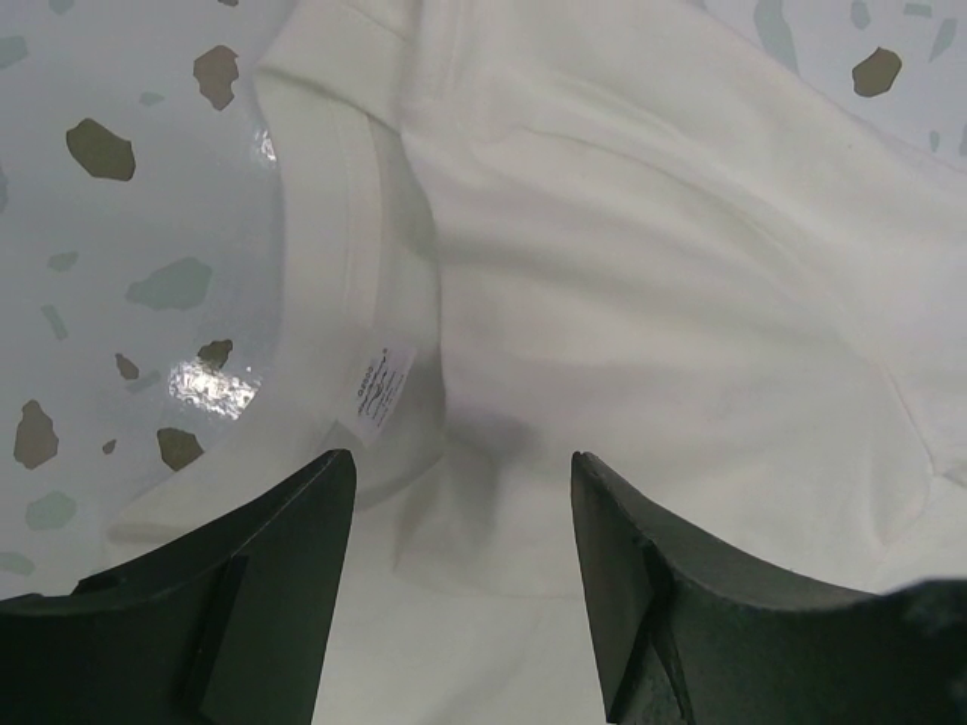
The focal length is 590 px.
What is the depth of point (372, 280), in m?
0.183
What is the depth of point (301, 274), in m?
0.179
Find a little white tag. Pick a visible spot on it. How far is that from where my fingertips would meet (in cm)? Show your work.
Where the fingertips would meet: pixel (460, 464), depth ≈ 14.8 cm
Little white tag: pixel (378, 391), depth ≈ 18.9 cm
Forward = object depth - fingertip depth = 18.9 - 14.8 = 4.1 cm
Right of the fingertips ≈ -2.9 cm
Down from the fingertips ≈ -1.7 cm
Total distance = √(forward² + right² + down²) = √(4.1² + (-2.9)² + (-1.7)²) = 5.3 cm
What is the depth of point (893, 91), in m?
0.200
